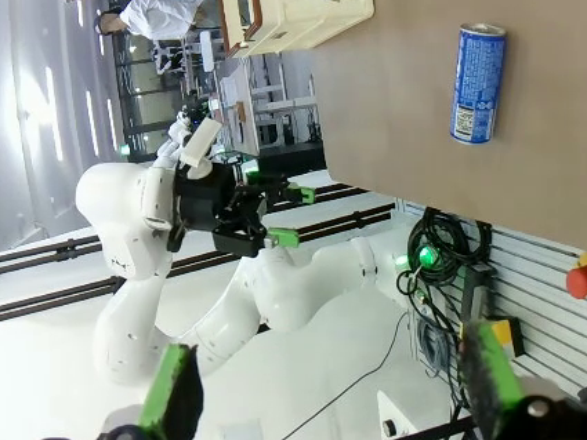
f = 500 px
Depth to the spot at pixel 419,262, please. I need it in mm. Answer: It's roughly 1006 millimeters from the lens.
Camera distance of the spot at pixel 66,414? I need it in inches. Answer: 68.2 inches or so.
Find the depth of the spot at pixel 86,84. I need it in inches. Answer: The spot at pixel 86,84 sits about 229.5 inches away.
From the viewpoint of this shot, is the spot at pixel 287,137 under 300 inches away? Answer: Yes
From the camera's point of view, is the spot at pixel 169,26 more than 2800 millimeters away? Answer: Yes
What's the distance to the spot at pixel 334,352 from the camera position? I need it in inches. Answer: Maybe 80.6 inches.
